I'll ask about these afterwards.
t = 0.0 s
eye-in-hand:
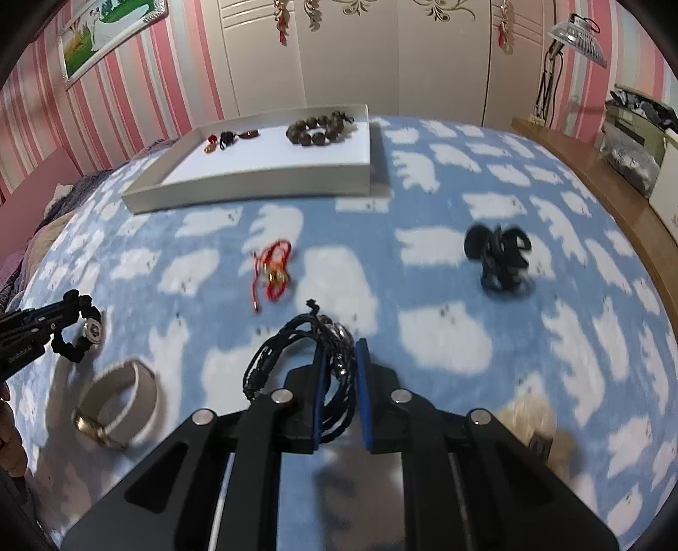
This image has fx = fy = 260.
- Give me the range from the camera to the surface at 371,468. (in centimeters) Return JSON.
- {"answer_cm": 10.5}
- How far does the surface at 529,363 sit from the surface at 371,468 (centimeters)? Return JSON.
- {"answer_cm": 11.6}
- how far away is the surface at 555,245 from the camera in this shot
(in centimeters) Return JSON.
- {"answer_cm": 18.9}
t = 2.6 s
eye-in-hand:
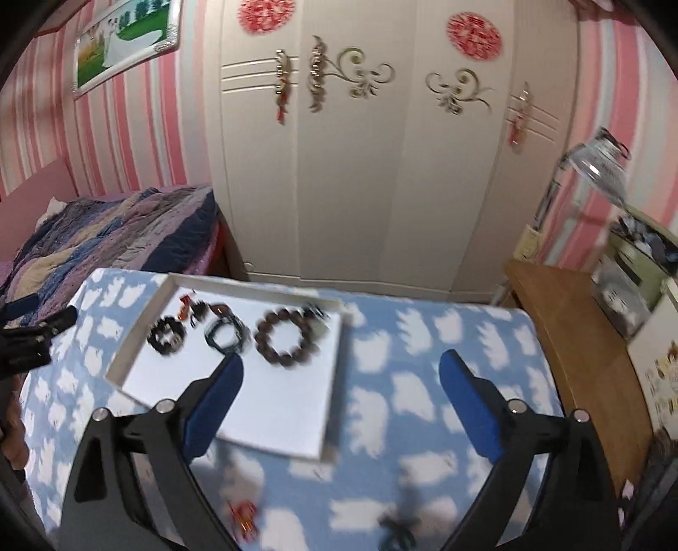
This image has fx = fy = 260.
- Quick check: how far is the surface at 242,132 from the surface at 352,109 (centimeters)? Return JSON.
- {"answer_cm": 43.5}
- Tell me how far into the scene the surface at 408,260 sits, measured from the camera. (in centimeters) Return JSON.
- {"answer_cm": 122.2}
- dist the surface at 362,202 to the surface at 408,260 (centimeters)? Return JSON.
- {"answer_cm": 36.8}
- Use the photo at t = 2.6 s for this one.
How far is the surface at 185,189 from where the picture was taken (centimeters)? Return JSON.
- {"answer_cm": 133.0}
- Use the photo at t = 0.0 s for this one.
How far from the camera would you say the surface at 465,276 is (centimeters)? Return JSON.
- {"answer_cm": 17.8}
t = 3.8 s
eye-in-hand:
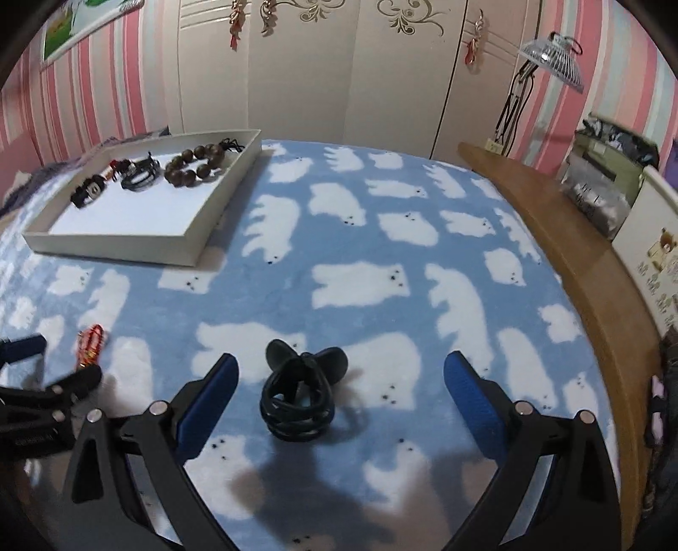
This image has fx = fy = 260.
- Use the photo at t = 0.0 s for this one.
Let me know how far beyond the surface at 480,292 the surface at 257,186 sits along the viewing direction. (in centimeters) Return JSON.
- {"answer_cm": 7.3}
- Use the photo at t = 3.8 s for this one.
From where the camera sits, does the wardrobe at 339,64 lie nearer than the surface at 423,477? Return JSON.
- {"answer": false}
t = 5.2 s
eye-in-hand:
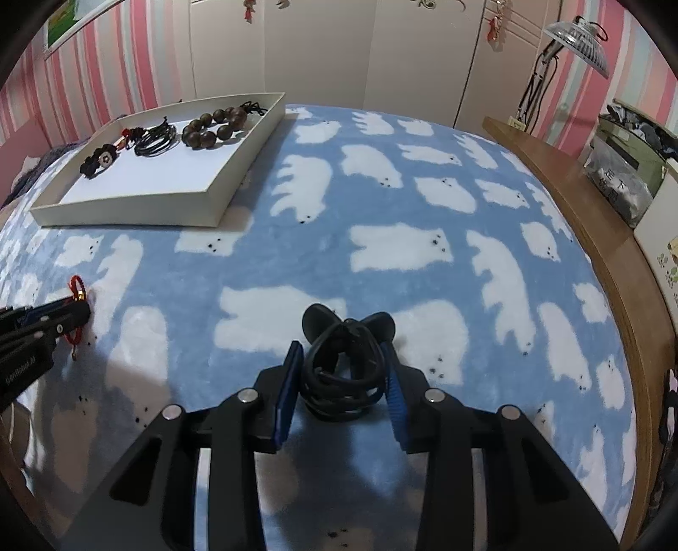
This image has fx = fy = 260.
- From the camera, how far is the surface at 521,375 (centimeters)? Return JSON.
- {"answer_cm": 12.7}
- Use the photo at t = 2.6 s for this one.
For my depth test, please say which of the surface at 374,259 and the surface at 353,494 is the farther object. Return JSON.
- {"answer": "surface at 374,259"}
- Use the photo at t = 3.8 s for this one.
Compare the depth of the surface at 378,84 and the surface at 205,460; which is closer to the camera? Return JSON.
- {"answer": "surface at 205,460"}
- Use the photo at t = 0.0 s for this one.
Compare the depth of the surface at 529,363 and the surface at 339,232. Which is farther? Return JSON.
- {"answer": "surface at 339,232"}
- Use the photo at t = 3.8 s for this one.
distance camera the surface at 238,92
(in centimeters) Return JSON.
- {"answer_cm": 78.6}
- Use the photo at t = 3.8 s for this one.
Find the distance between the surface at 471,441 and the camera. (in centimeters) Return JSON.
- {"answer_cm": 12.5}
